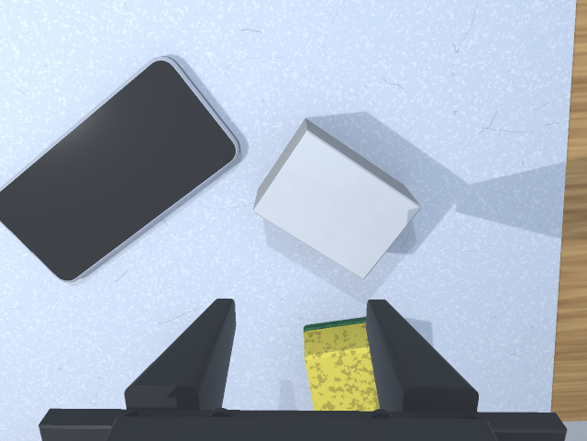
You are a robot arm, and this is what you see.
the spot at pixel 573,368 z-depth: 34 centimetres
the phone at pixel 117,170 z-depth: 28 centimetres
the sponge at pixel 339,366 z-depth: 29 centimetres
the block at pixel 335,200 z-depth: 25 centimetres
